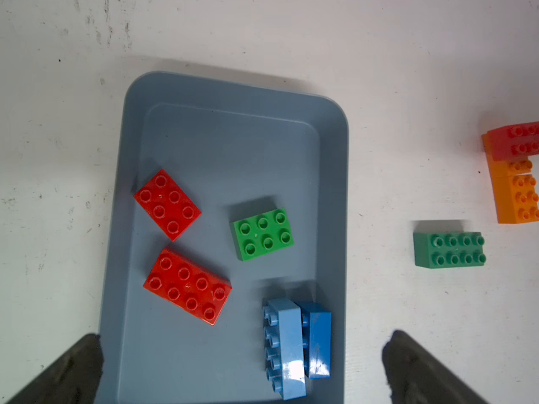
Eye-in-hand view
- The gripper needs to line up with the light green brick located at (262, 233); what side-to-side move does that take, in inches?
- 0.6 in right.
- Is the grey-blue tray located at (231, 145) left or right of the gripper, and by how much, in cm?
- 1.3 cm left.
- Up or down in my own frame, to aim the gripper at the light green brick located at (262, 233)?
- Down.
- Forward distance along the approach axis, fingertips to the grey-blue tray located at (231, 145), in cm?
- 19.2 cm.
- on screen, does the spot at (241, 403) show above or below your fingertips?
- Below.
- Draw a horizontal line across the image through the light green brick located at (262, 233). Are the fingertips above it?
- No.
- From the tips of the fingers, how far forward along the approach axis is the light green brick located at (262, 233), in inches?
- 5.3 in.
